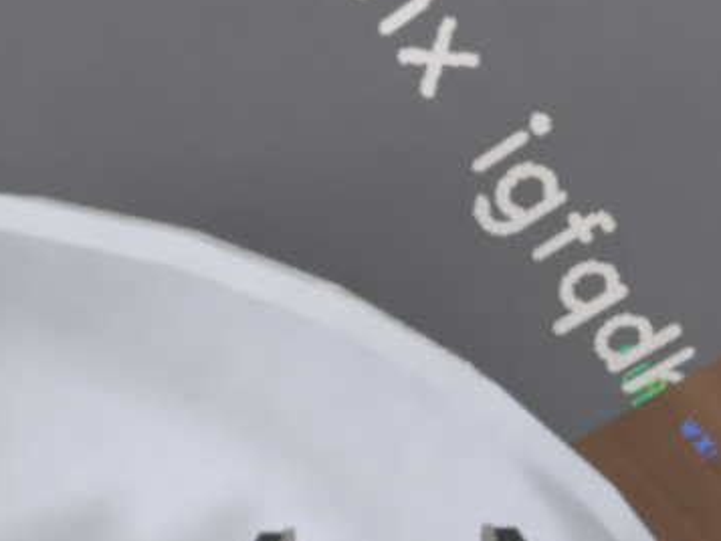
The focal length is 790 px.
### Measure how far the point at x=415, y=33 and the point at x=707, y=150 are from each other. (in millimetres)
They're about 46 millimetres apart.

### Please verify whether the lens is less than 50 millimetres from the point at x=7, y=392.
nope

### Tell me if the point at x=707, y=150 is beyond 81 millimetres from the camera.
yep

